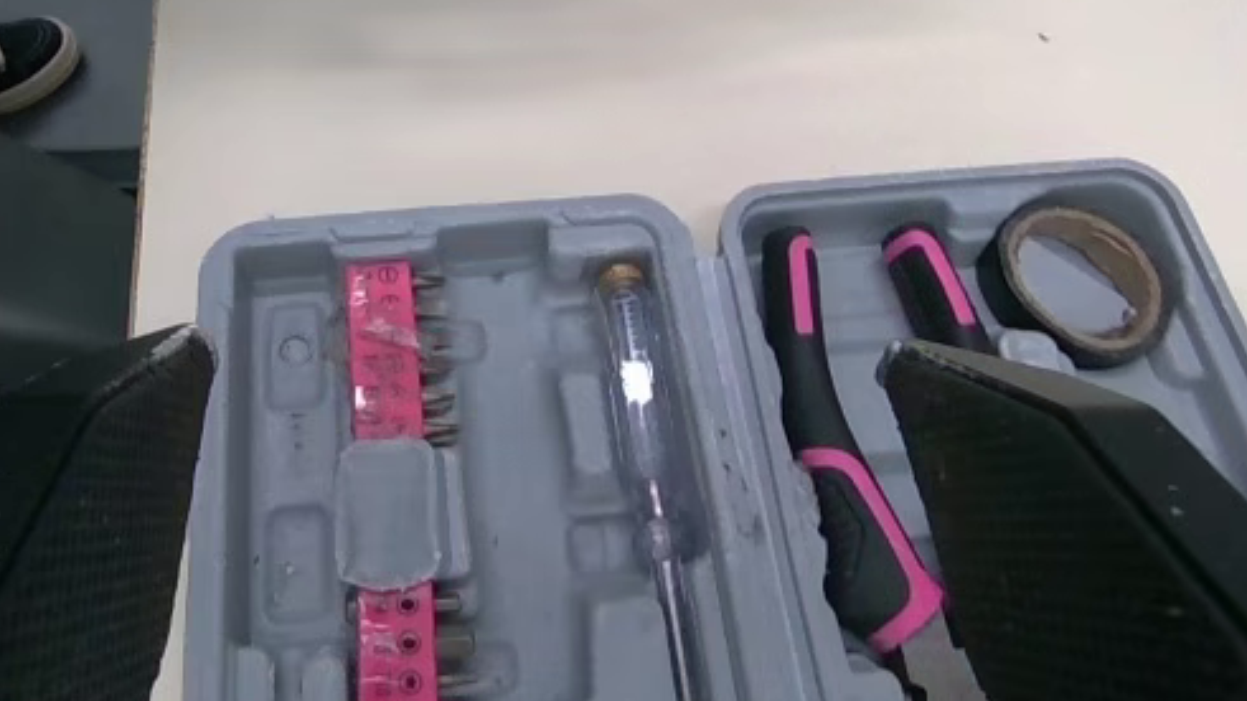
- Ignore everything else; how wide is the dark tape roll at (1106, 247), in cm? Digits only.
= 4.5
